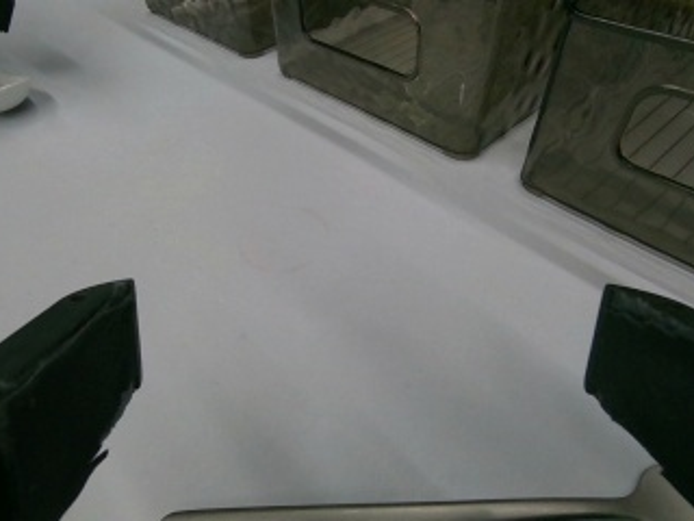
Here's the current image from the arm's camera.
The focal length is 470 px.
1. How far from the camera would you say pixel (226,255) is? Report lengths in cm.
Approximately 19.8 cm
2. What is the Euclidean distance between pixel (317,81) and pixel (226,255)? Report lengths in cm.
Approximately 13.7 cm
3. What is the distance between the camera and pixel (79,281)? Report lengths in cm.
Approximately 18.9 cm
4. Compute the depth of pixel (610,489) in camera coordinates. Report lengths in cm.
Approximately 13.4 cm
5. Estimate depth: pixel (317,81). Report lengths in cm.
Approximately 28.0 cm
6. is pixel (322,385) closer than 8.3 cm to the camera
No
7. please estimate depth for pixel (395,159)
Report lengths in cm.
Approximately 23.9 cm
